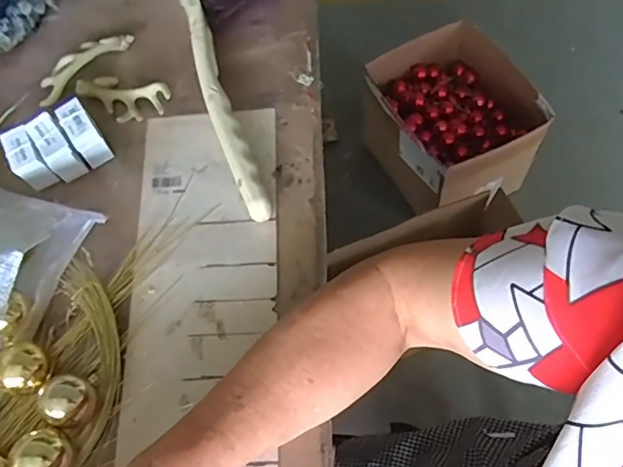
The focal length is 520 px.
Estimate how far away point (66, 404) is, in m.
0.340
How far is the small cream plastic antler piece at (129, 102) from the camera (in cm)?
45.3
